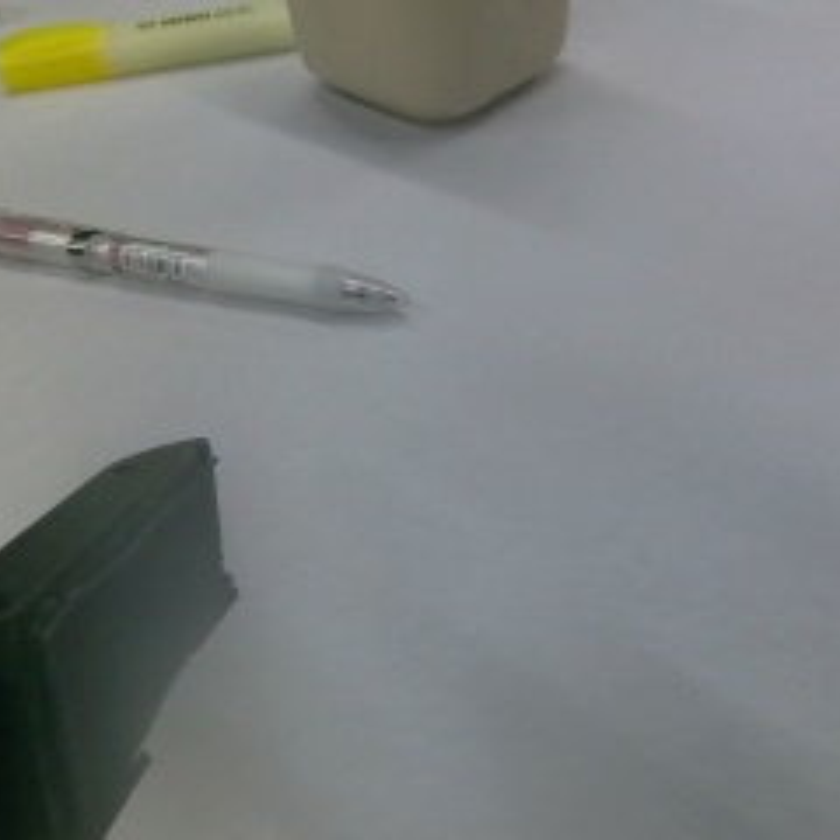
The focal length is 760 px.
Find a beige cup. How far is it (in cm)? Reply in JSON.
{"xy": [425, 57], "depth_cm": 23.8}
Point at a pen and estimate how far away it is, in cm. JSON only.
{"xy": [8, 236], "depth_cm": 21.2}
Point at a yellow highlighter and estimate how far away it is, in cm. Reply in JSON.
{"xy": [71, 54], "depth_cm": 28.7}
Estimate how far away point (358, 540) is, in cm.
15.3
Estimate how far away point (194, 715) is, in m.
0.131
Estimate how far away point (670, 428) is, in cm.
17.0
